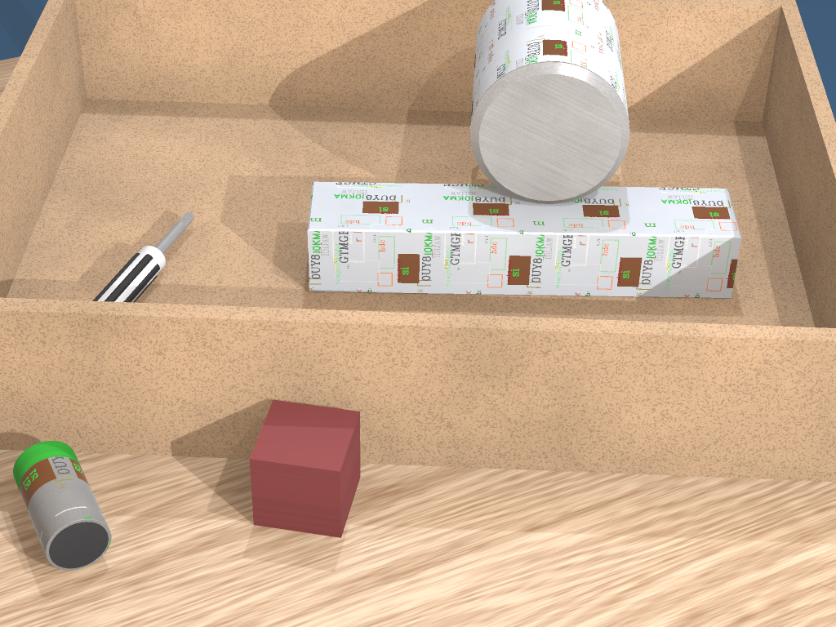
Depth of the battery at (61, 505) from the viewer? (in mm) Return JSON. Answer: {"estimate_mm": 618}
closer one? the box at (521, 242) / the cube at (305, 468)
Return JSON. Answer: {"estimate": "cube"}
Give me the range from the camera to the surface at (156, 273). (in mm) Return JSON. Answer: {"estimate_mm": 768}
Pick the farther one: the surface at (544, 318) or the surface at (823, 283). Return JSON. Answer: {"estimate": "surface at (823, 283)"}
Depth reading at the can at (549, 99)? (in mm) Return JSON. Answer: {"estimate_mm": 731}
